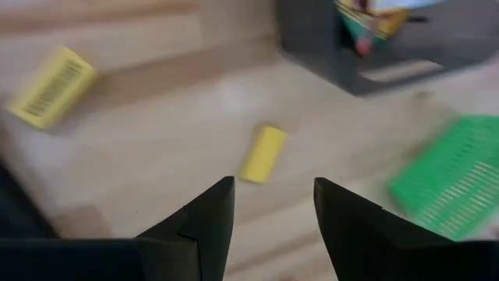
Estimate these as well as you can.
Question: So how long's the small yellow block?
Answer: 5.6 cm

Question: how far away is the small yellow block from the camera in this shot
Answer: 22.7 cm

